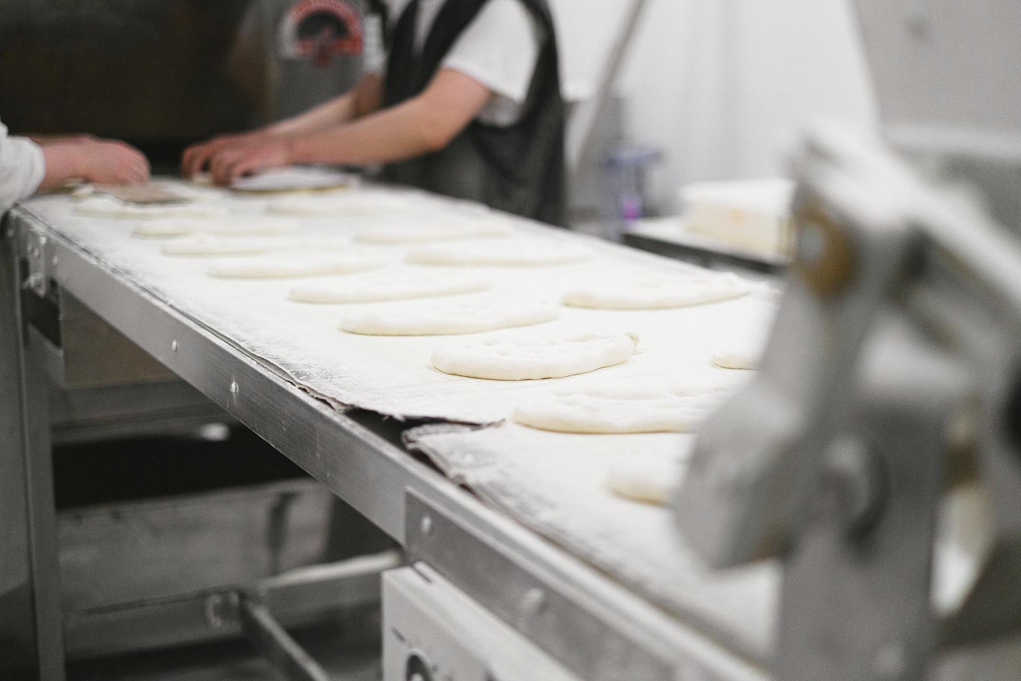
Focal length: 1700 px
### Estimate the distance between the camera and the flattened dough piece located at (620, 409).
Maybe 5.7 feet.

